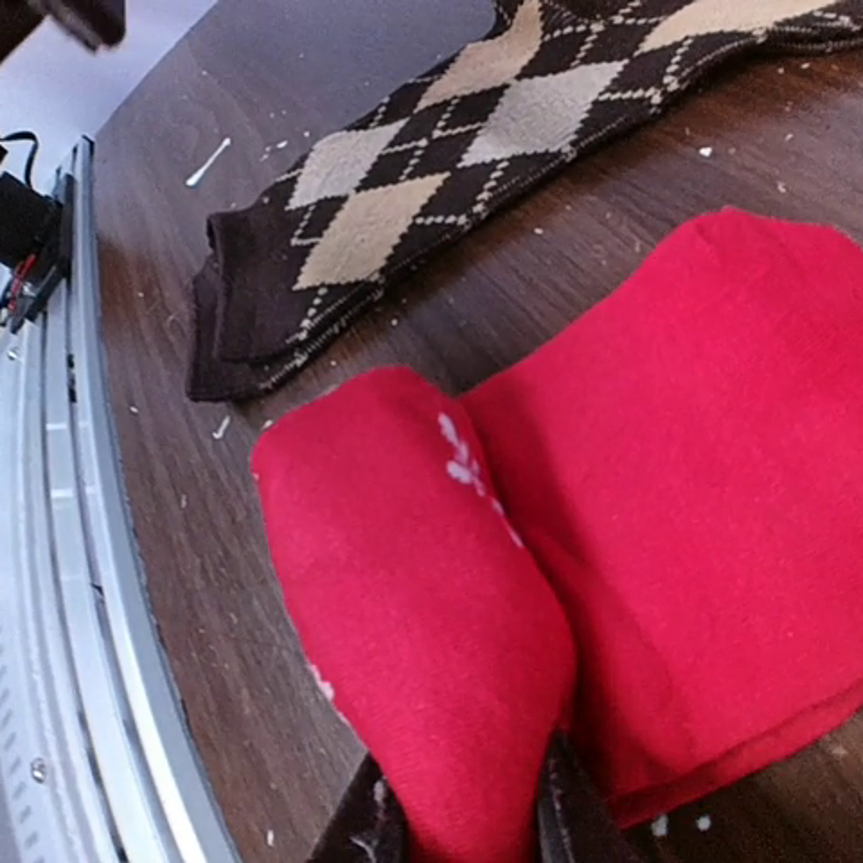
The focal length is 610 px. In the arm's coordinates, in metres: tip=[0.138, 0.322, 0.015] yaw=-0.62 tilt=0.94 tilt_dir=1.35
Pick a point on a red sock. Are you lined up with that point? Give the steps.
Red sock: pixel (736, 468)
Spot straight below the gripper: (504, 748)
Error right in the image ≈ 0.048 m
Error up in the image ≈ 0.041 m
Image right, in the arm's axes = (cos(yaw), sin(yaw)) = (cos(-0.62), sin(-0.62)) = (0.814, -0.581)
Image up, in the arm's axes = (-sin(yaw), cos(yaw)) = (0.581, 0.814)
Move = error right × image right + error up × image up = 0.048 × (0.814, -0.581) + 0.041 × (0.581, 0.814) = (0.063, 0.005) m
Target = tip + move = (0.138, 0.322) + (0.063, 0.005) = (0.201, 0.327) m
Distance to move = √(0.063² + 0.005²) = 0.063 m
Lined up (within 0.02 m)? 0.063 ≥ 0.02, so no
